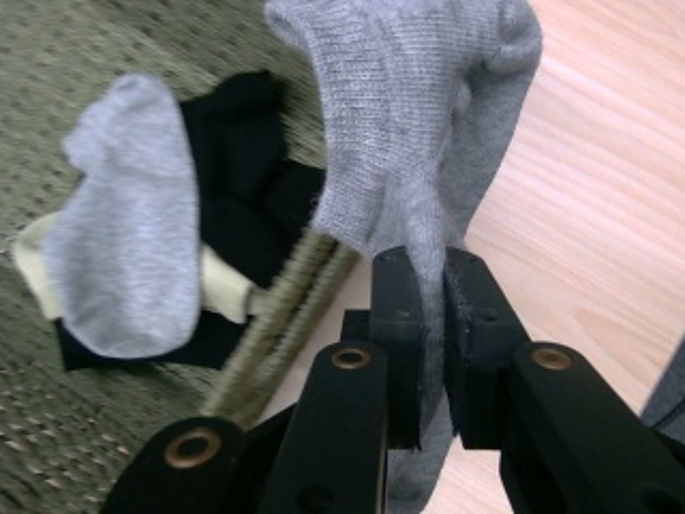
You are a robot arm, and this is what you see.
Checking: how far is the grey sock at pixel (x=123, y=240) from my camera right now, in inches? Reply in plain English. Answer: Looking through the camera, the grey sock at pixel (x=123, y=240) is about 9.3 inches away.
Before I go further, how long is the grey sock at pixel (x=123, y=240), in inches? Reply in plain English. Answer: Taking its longest dimension, the grey sock at pixel (x=123, y=240) measures about 5.7 inches.
